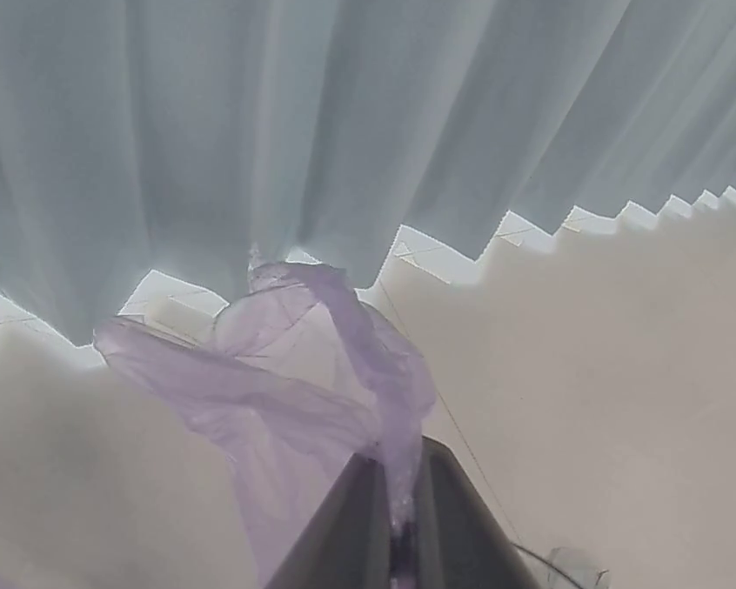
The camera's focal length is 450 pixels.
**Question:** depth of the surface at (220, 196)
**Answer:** ~42.5 cm

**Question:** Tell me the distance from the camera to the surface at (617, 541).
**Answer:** ~50.6 cm

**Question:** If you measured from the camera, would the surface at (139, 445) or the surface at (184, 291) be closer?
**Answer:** the surface at (139, 445)

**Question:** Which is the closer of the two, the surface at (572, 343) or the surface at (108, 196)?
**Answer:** the surface at (108, 196)

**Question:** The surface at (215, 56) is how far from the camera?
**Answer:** ~30.6 cm

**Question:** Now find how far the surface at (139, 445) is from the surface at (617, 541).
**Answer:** ~58.4 cm

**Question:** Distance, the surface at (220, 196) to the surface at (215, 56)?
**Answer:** ~14.9 cm

